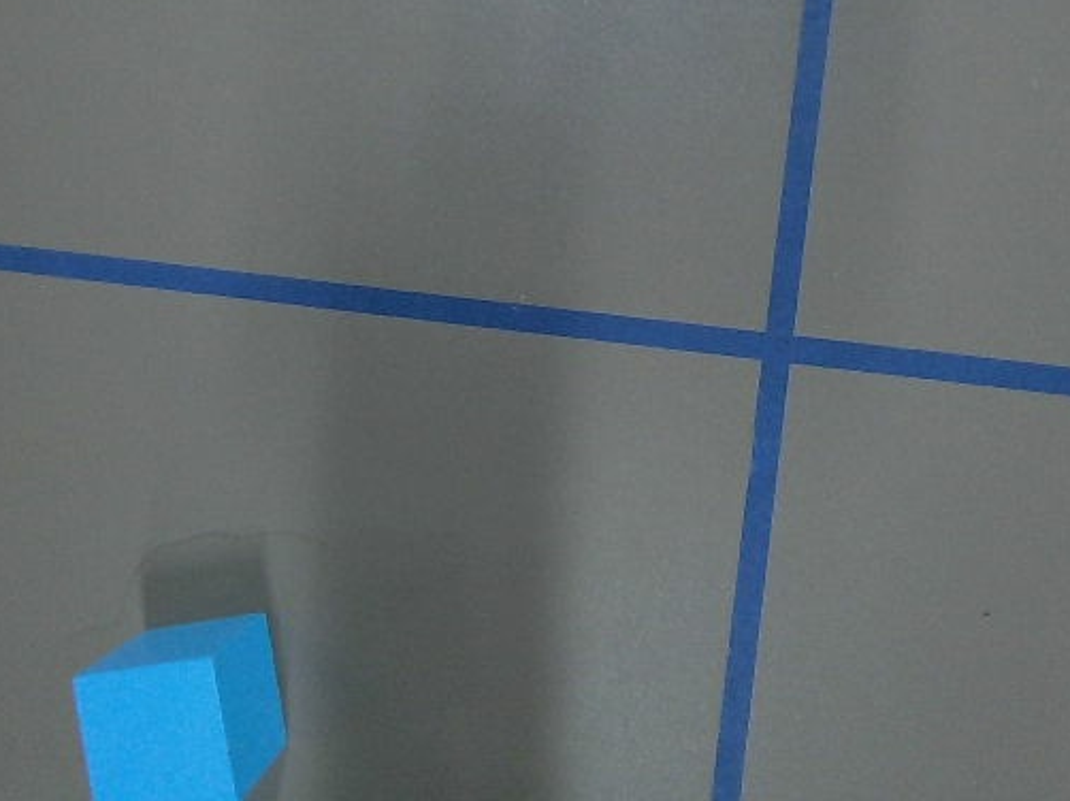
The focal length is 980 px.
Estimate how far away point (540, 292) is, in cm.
36.1
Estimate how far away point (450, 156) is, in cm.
36.5
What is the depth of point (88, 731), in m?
0.32
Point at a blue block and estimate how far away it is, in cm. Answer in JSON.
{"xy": [180, 710], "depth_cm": 31.4}
